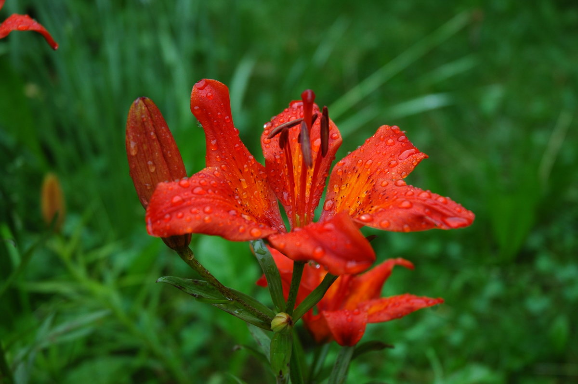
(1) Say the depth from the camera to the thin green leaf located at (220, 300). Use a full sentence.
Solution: The thin green leaf located at (220, 300) has a depth from the camera of 281 mm.
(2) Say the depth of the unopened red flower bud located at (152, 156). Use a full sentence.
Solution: The unopened red flower bud located at (152, 156) has a depth from the camera of 287 mm.
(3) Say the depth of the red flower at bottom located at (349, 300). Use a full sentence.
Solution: The red flower at bottom located at (349, 300) has a depth from the camera of 337 mm.
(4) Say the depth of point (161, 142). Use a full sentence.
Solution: Point (161, 142) has a depth from the camera of 290 mm.
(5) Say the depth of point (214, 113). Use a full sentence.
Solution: Point (214, 113) has a depth from the camera of 302 mm.
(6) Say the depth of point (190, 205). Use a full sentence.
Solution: Point (190, 205) has a depth from the camera of 270 mm.
